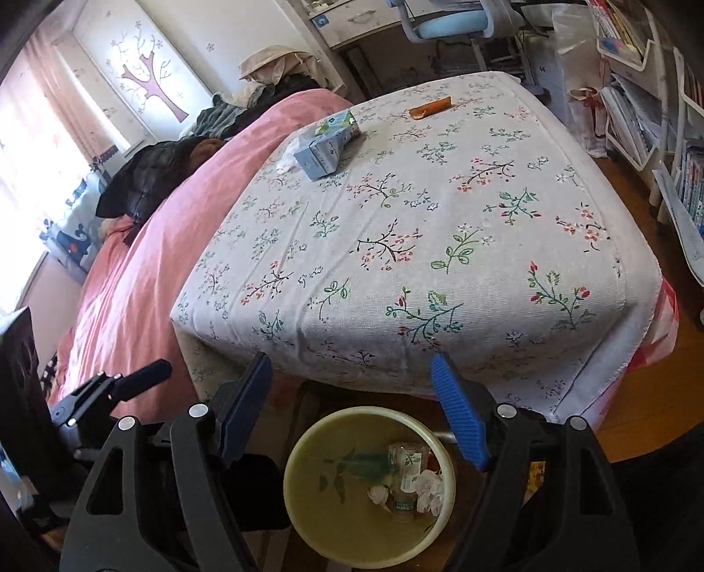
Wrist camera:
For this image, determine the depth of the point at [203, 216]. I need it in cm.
Looks like 42.6 centimetres.
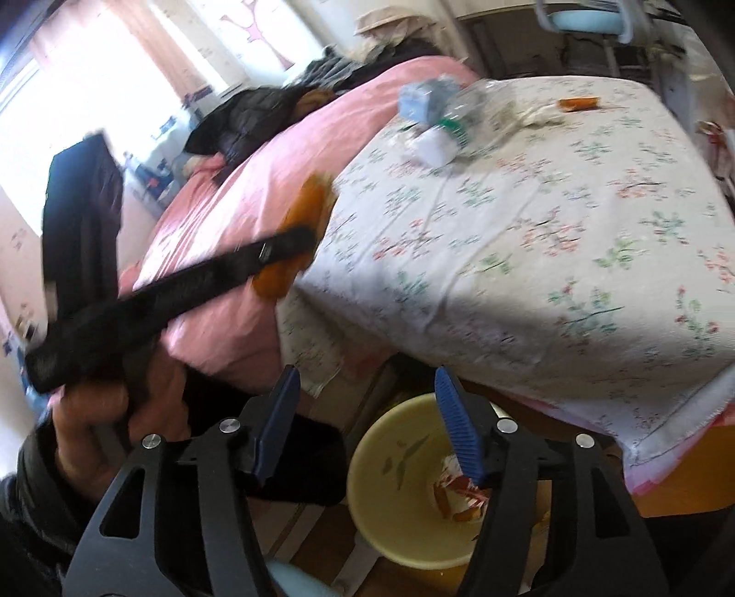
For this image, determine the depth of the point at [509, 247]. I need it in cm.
Looks like 17.7 centimetres.
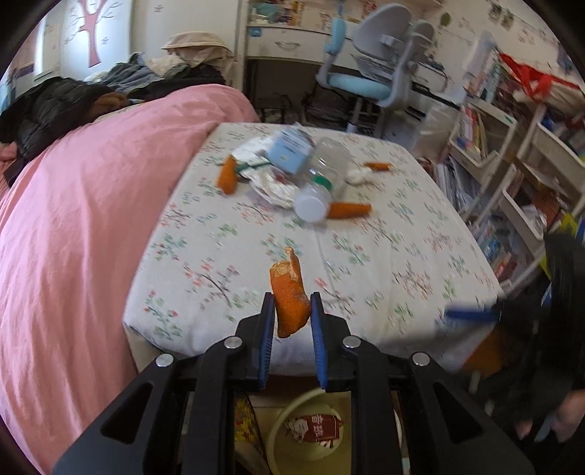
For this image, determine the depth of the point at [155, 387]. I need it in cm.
Looks like 5.0 centimetres.
